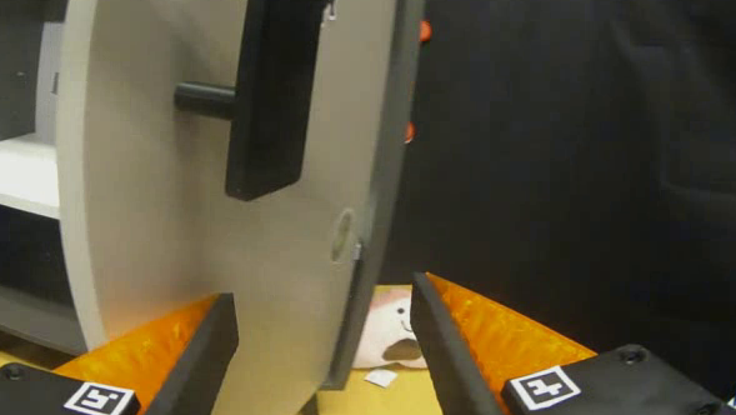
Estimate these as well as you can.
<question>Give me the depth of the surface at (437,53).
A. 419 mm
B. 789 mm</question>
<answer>B.</answer>
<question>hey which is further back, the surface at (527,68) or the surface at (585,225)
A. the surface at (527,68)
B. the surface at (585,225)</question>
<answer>B.</answer>
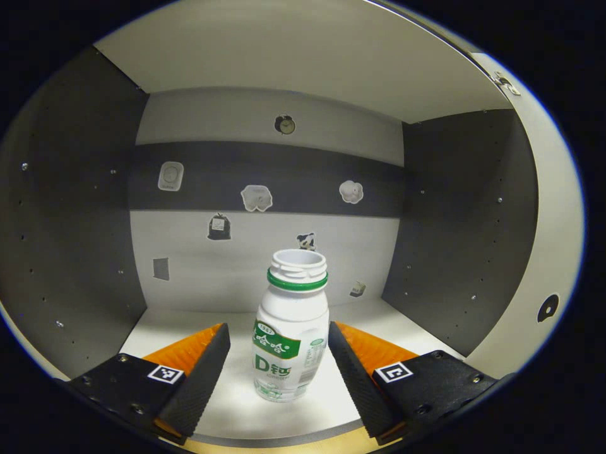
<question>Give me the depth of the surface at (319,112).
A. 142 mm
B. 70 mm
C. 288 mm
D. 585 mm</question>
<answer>C.</answer>
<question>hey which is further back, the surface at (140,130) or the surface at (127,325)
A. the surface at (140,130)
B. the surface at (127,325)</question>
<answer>A.</answer>
